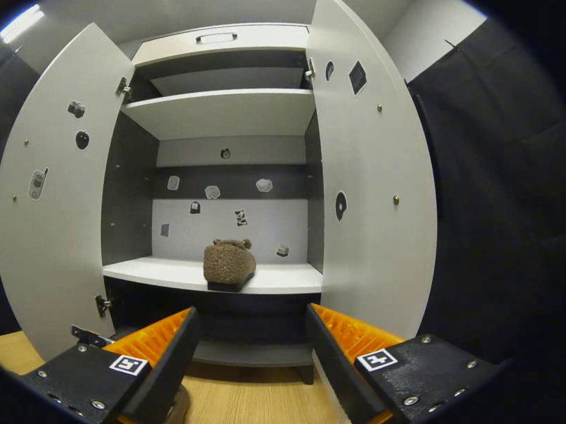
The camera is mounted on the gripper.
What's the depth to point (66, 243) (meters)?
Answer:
Depth: 0.238m.
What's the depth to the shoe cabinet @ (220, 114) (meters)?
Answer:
Depth: 0.521m.
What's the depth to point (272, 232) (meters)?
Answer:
Depth: 0.679m.
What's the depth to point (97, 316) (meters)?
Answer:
Depth: 0.286m.
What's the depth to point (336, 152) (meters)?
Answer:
Depth: 0.323m.
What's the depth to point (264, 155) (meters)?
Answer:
Depth: 0.692m.
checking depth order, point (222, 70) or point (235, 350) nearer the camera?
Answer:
point (235, 350)
